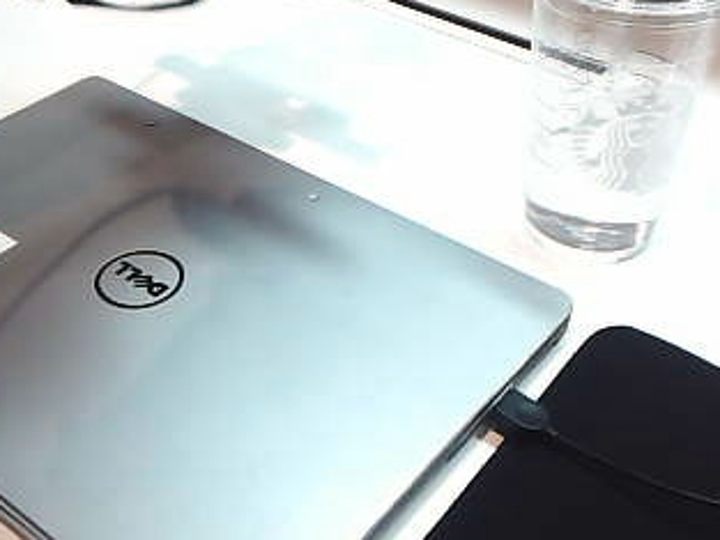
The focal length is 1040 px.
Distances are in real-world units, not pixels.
Operator: What is the direct line distance between pixel [157, 343] and pixel [585, 263]? Tell me briefly.
Robot: Somewhere around 215mm.
Operator: What distance separates pixel [95, 435] from the camera? Tell me briefly.
Robot: 403mm.
Operator: I want to know how far pixel [88, 230] is from the camera. Answer in a sentence.
Robot: I'd say 498mm.
Operator: Which would the camera see as farther away: pixel [380, 33] or pixel [238, 325]? Answer in a sentence.
Robot: Pixel [380, 33] is further away.
Operator: Estimate the distance between the camera and pixel [157, 343]. Answer in a sentence.
Robot: It's about 441mm away.
